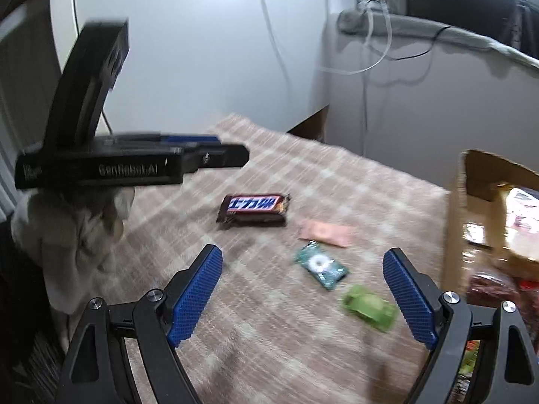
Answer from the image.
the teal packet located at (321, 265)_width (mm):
22
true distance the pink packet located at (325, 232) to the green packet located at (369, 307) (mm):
81
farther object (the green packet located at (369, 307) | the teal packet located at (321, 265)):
teal packet
